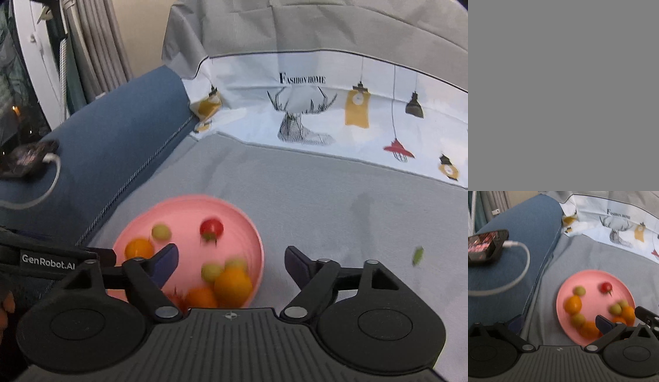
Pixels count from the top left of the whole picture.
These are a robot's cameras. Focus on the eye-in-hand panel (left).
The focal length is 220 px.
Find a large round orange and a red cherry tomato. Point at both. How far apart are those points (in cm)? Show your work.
Large round orange: pixel (233, 287), depth ≈ 19.6 cm
Red cherry tomato: pixel (211, 228), depth ≈ 26.5 cm
Offset in the image plane ≈ 5.3 cm
Depth offset = 26.5 - 19.6 = 6.9 cm
Distance = √(offset in the image plane² + depth offset²) = √(5.3² + 6.9²) = 8.7 cm
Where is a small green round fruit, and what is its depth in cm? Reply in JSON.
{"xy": [211, 272], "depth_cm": 22.4}
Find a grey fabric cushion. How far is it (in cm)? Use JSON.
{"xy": [322, 200], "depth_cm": 30.5}
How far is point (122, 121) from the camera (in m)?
0.326
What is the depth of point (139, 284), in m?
0.071
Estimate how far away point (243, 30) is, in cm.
41.8
